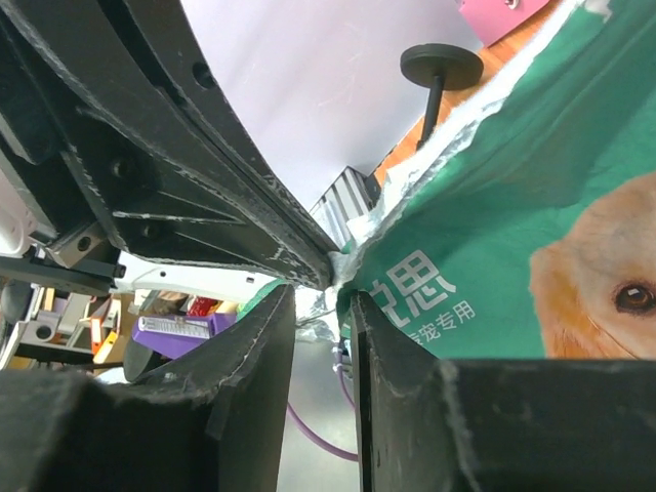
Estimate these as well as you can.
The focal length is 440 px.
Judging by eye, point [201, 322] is 843 millimeters from the camera.
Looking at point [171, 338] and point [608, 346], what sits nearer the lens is point [608, 346].
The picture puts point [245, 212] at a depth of 144 millimeters.
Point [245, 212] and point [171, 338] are 725 millimeters apart.
